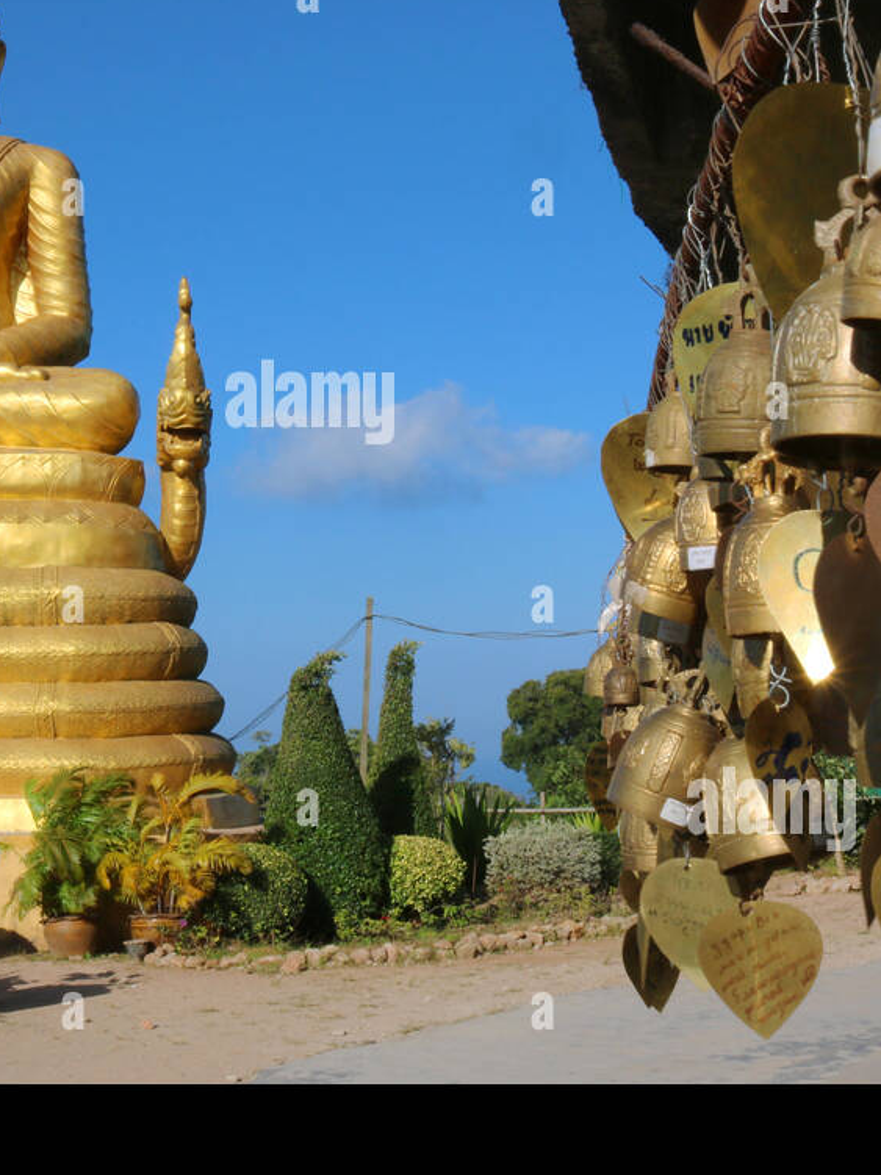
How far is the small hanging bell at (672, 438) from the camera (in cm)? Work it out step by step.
Opposite edges: (671, 392), (671, 473)
Real span ≈ 17.3 cm
Span in the image = 473 - 392 = 81 px
Focal length ≈ 1770 px
Depth = focal length × real span / span in the image = 1770 × 17.3 / 81 = 378.0 cm
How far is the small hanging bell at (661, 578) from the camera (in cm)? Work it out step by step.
Opposite edges: (658, 520), (688, 626)
Real span ≈ 22.3 cm
Span in the image = √((688 - 658)² + (626 - 520)²) = 110 px
Depth = focal length × real span / span in the image = 1770 × 22.3 / 110 = 358.8 cm
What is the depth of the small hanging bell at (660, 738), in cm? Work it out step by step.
Opposite edges: (703, 674), (623, 814)
Real span ≈ 30.3 cm
Span in the image = √((703 - 623)² + (814 - 674)²) = 161 px
Depth = focal length × real span / span in the image = 1770 × 30.3 / 161 = 333.1 cm
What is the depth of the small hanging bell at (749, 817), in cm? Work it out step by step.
Opposite edges: (722, 740), (806, 864)
Real span ≈ 25.2 cm
Span in the image = √((806 - 722)² + (864 - 740)²) = 150 px
Depth = focal length × real span / span in the image = 1770 × 25.2 / 150 = 297.4 cm
